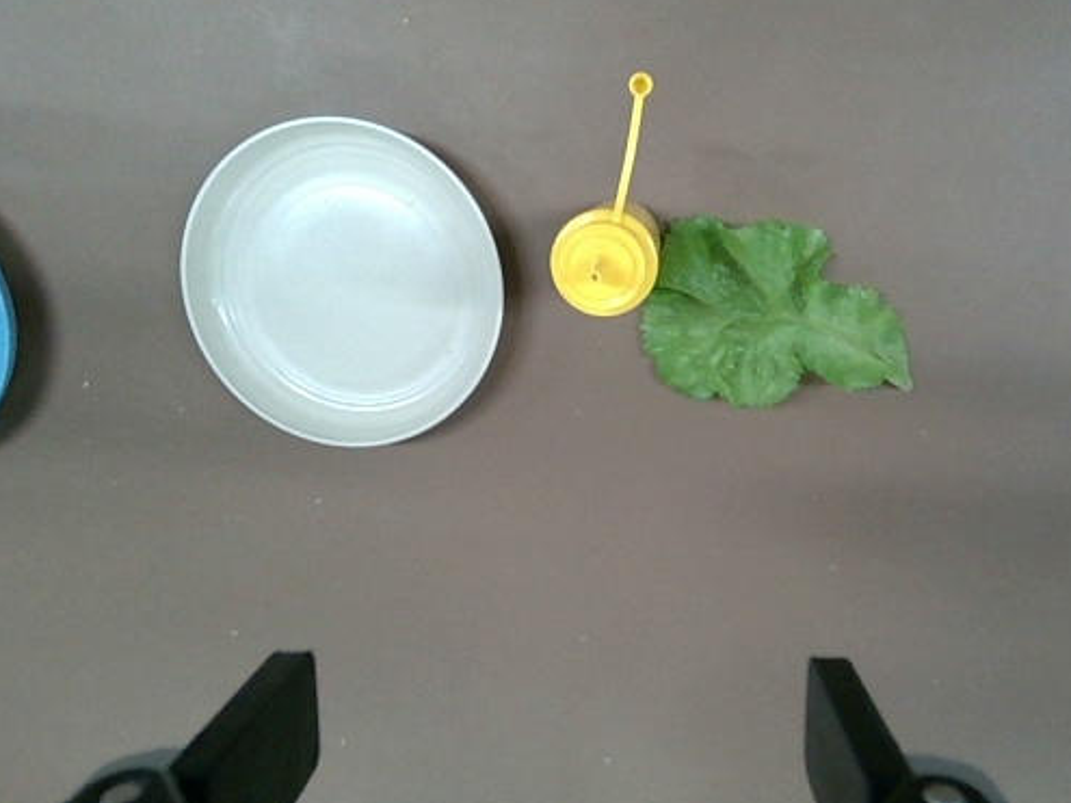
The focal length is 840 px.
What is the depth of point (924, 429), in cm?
51.8
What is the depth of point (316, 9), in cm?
48.8
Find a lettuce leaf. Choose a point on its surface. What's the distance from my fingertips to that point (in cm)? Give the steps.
Where the fingertips would meet: pixel (569, 676), depth ≈ 16.4 cm
Lettuce leaf: pixel (741, 312), depth ≈ 50.1 cm
Forward = object depth - fingertip depth = 50.1 - 16.4 = 33.7 cm
Right of the fingertips ≈ 8.0 cm
Down from the fingertips ≈ -9.5 cm
Distance = sqrt(forward^2 + right^2 + down^2) = sqrt(33.7^2 + 8.0^2 + (-9.5)^2) = 35.9 cm
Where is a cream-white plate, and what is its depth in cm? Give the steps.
Position in the image: (342, 275)
Opposite edges: (342, 120), (342, 444)
Size in pixels = 444 - 120 = 324 px
Physical size ≈ 19.7 cm
Depth = focal length * physical size / size in pixels = 840 * 19.7 / 324 = 51.1 cm
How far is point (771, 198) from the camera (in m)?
0.494
